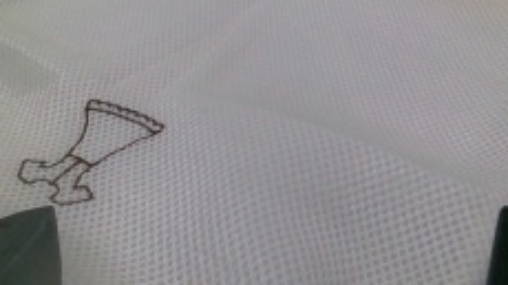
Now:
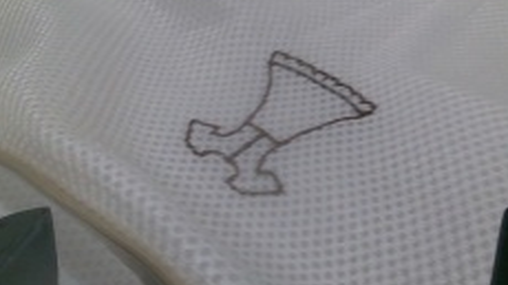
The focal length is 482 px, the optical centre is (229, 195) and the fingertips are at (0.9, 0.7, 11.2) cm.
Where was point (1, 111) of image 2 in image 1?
out of view
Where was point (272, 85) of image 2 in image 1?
[88, 124]
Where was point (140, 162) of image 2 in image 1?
out of view
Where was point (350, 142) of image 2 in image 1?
[145, 154]
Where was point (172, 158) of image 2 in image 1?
[6, 188]
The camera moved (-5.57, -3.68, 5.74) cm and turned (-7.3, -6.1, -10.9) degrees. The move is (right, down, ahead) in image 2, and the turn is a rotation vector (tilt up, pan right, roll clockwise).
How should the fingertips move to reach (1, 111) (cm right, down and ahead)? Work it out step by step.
Match in image 1: out of view, so can't triangulate
Estimated depth ≈ 17.9 cm
Right of the camera = (x − centre x) × depth / focal length = (1 − 229) × 17.9 / 482 = -8.5 cm
Down from the camera = (y − centre y) × depth / focal length = (111 − 195) × 17.9 / 482 = -3.1 cm
From the fingertips = (right, down, depth) − fingertips = (-8.5, -3.1, 17.9) − (0.9, 0.7, 11.2) = (-9.4, -3.8, 6.7) cm
Between the fingers? no
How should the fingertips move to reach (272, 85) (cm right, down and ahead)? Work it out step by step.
Match in image 1: (88, 124)
Lens distortion: small
Corrected for the turn = (88, 124) rotated by (7.3, 6.1, 10.9) degrees = (160, 41)
Parallax in x = 160 − 272 = -112 px
Pixels from centre = 160 − 229 = -69 px
Depth = (focal length × move right − pixels from centre × move ahead) / parallax = (482 × (-5.57) − (-69) × 5.74) / (-112) = (-2684.74 − (-396.06)) / (-112) = -2288.68 / (-112) = 20.4 cm
Right of the camera = (x − centre x) × depth / focal length = (272 − 229) × 20.4 / 482 = 1.8 cm
Down from the camera = (y − centre y) × depth / focal length = (85 − 195) × 20.4 / 482 = -4.7 cm
From the fingertips = (right, down, depth) − fingertips = (1.8, -4.7, 20.4) − (0.9, 0.7, 11.2) = (0.9, -5.4, 9.2) cm
Between the fingers? no
